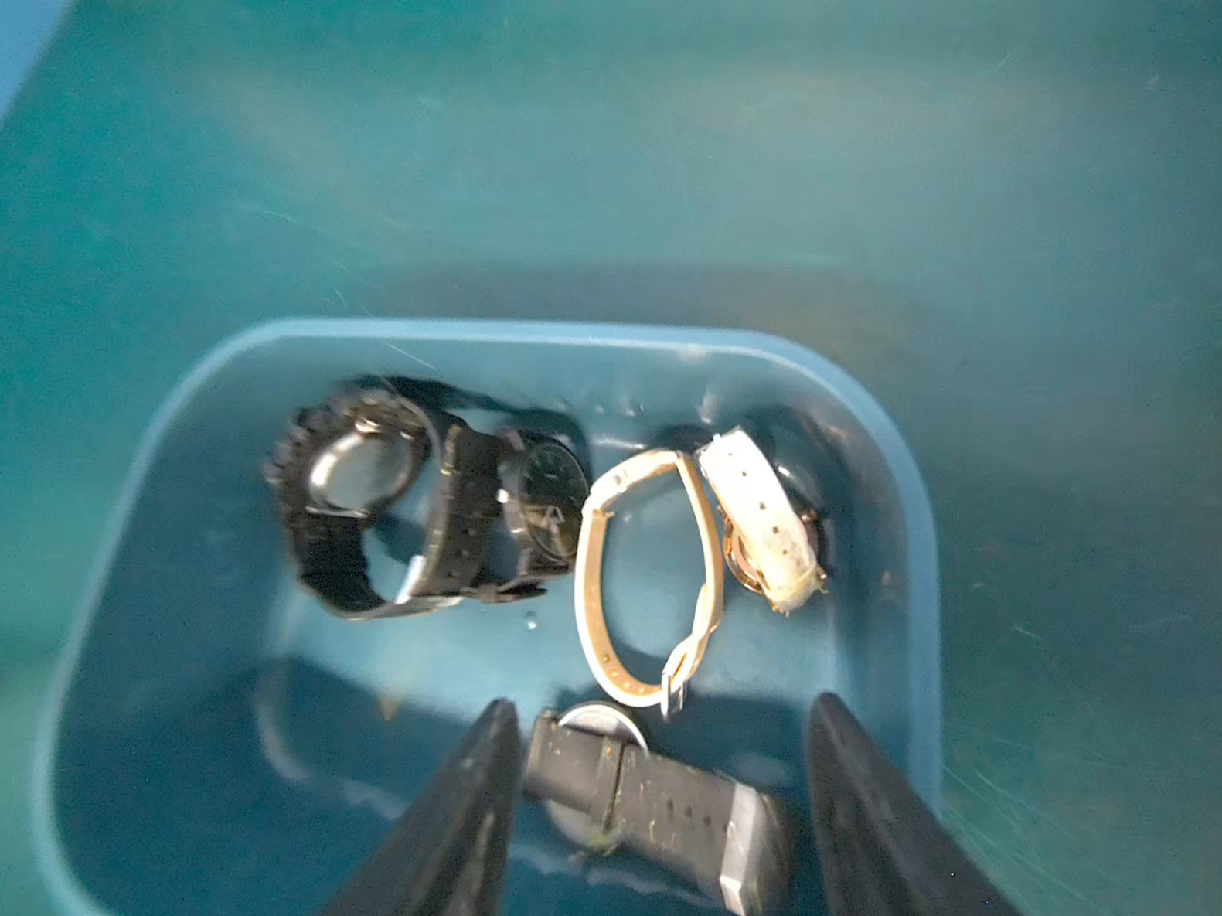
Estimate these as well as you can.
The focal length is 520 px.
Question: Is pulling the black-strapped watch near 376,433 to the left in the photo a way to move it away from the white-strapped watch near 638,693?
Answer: yes

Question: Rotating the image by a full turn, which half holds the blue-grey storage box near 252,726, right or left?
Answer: left

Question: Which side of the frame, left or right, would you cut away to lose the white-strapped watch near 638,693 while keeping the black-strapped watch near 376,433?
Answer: right

